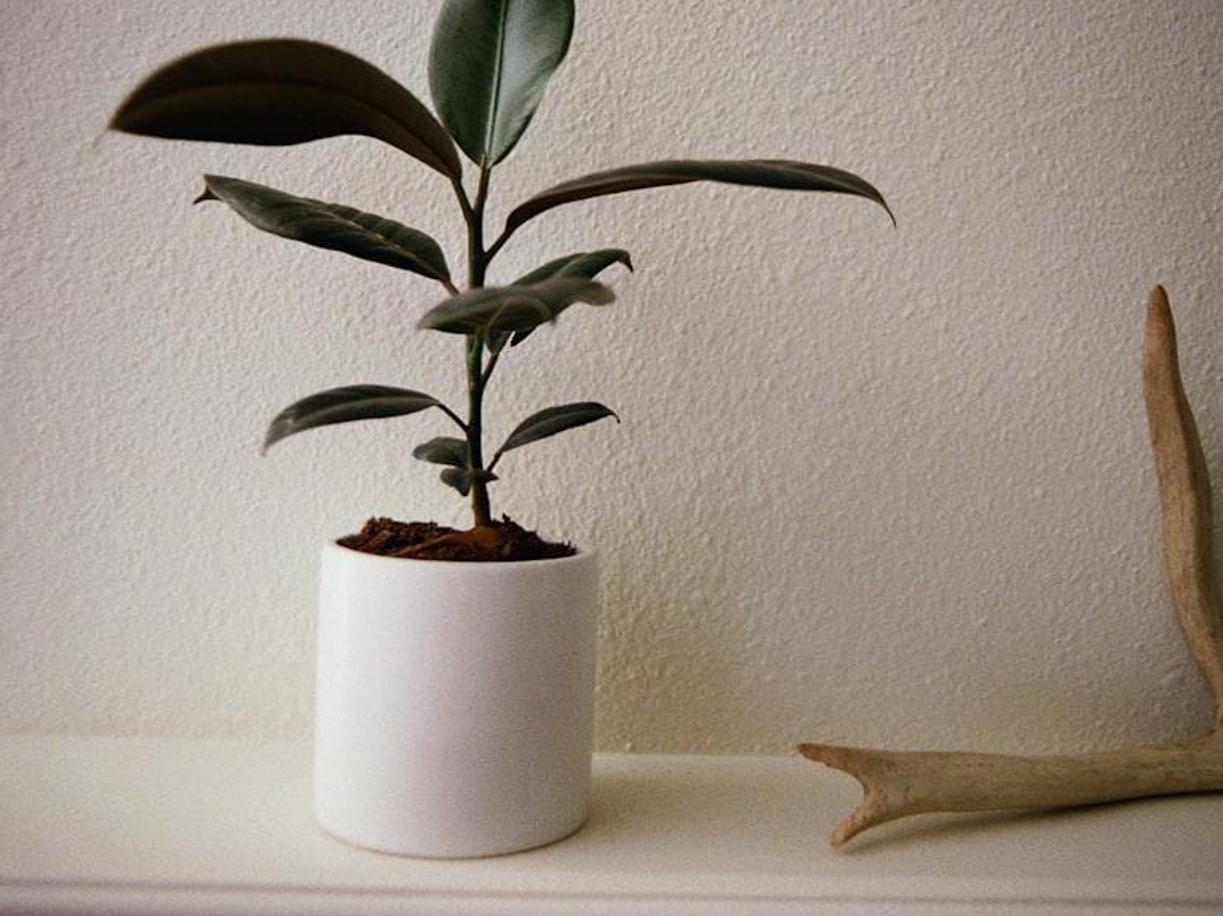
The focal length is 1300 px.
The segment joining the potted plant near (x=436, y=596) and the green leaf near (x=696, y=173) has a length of 22.9 cm.
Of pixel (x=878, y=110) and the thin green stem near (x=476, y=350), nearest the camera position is the thin green stem near (x=476, y=350).
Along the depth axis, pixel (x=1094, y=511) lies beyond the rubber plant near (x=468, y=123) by 15.7 cm.
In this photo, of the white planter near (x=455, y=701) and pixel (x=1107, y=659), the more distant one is pixel (x=1107, y=659).
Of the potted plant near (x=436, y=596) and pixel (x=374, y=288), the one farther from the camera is pixel (x=374, y=288).
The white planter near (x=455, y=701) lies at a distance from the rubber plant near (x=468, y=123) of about 28.4 cm.
